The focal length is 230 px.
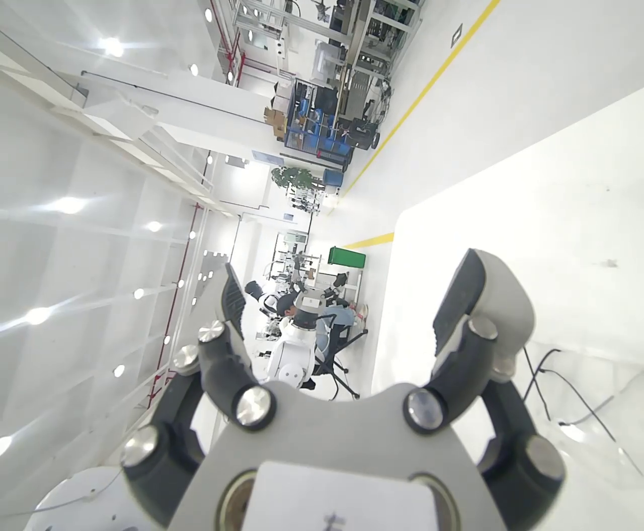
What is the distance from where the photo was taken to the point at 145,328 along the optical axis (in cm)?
509.7

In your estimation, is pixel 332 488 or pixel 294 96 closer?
pixel 332 488

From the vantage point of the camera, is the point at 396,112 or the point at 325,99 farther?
the point at 325,99

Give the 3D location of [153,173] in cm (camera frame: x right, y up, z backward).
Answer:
(-421.5, 168.6, -502.1)

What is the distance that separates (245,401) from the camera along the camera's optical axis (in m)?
0.055

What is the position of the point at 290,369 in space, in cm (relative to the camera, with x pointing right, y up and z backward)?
(-11.2, -26.6, -49.0)

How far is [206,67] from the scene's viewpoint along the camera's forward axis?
201.12 inches

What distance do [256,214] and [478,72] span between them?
6.467m

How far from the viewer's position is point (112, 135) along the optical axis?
4007 millimetres

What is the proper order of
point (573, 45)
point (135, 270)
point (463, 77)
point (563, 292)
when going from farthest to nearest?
point (135, 270), point (463, 77), point (573, 45), point (563, 292)

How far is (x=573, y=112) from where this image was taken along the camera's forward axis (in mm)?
933

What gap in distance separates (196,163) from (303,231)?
3.386m

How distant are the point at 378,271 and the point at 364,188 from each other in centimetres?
172.0

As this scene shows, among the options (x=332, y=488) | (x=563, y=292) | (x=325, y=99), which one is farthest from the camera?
(x=325, y=99)

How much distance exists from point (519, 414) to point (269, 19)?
479.8 cm

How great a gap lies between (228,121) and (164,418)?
5.958 metres

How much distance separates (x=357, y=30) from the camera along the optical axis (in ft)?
10.060

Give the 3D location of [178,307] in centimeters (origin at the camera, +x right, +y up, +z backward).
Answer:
(-449.1, -162.8, -616.2)

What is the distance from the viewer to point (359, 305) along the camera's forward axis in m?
2.899

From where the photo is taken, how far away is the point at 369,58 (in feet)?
11.796

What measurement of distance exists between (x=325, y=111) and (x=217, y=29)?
3580mm

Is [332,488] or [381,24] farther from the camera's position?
[381,24]

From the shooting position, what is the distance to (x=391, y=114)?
3.203m
